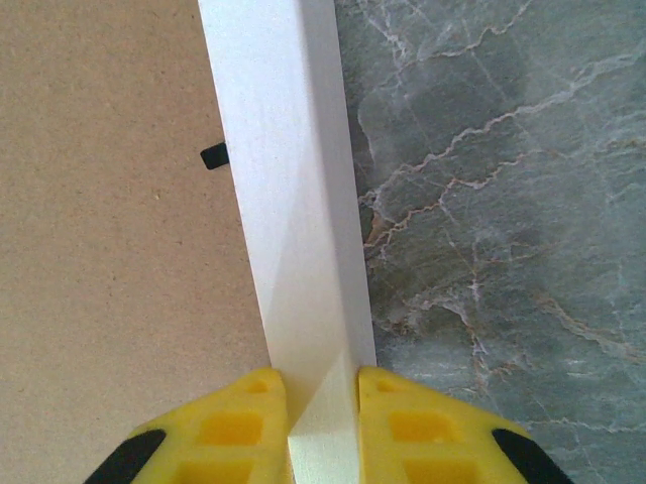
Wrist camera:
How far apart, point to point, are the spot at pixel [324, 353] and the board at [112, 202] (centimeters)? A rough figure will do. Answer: 8 cm
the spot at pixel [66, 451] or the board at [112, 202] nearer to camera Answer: the board at [112, 202]
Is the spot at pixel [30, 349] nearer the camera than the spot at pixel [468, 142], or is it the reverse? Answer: the spot at pixel [468, 142]
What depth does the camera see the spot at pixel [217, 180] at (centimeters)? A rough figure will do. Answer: 11 cm
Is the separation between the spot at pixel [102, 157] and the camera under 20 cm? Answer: yes
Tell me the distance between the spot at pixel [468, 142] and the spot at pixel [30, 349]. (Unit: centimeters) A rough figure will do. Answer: 17 cm
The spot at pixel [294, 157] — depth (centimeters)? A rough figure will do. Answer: 7 cm
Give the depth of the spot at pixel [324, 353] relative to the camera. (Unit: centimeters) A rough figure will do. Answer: 8 cm
